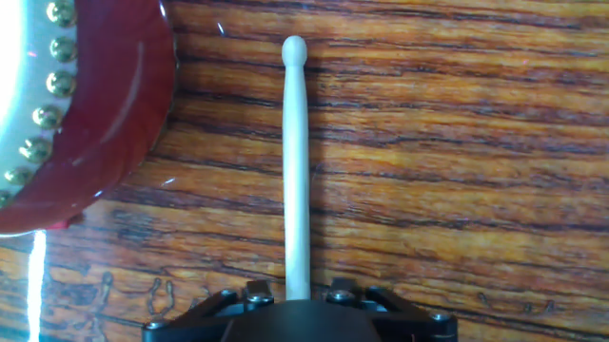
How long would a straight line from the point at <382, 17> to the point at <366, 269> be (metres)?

Straight line: 0.160 metres.

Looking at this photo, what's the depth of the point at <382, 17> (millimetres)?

Estimated at 266 millimetres.

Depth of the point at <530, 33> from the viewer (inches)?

That's 10.2 inches.

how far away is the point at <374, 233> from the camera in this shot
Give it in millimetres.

It's roughly 277 millimetres from the lens.

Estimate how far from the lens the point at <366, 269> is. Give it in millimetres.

279 millimetres.

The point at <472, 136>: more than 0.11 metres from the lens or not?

Yes

